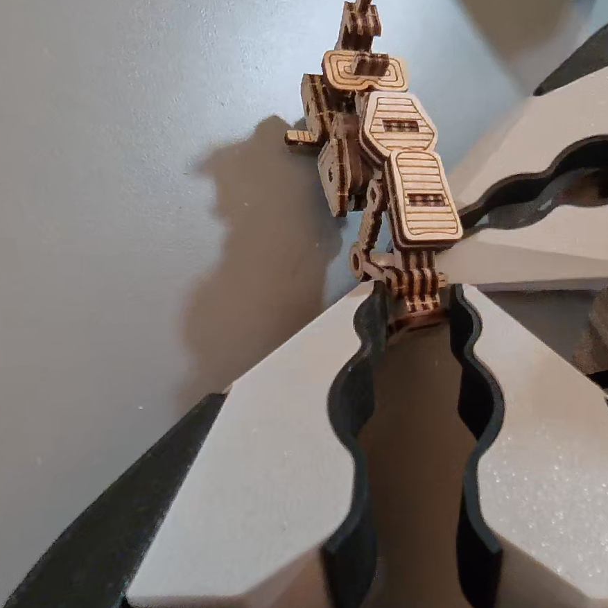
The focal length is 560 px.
the small layered wooden model at <384, 149> observed depth (centimeters) = 13.5
measured depth of the surface at <5, 446> (centimeters) = 11.5
estimated 3D distance, the small layered wooden model at <384, 149> to the surface at <10, 178> (centimeters) = 7.8
sensor-to-surface at <323, 510> distance (centimeters) = 7.3
